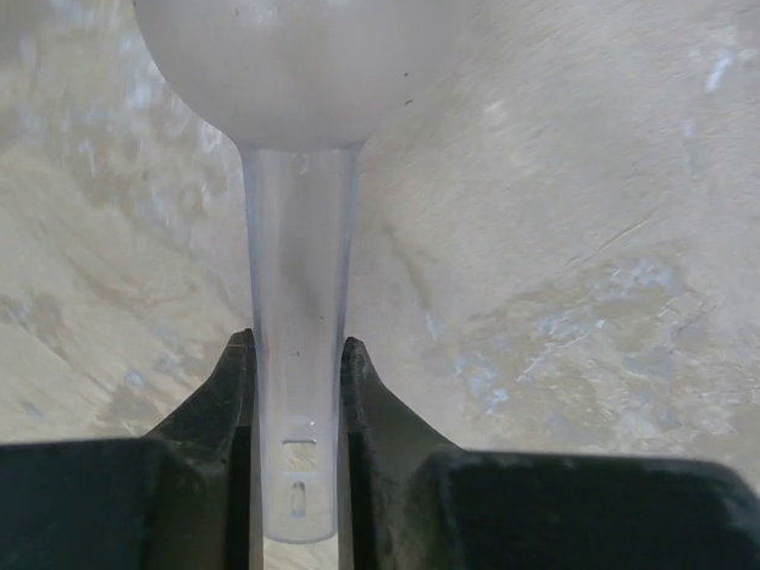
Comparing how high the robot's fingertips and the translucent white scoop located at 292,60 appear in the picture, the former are lower.
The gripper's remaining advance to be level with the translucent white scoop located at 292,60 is 1.1 cm.
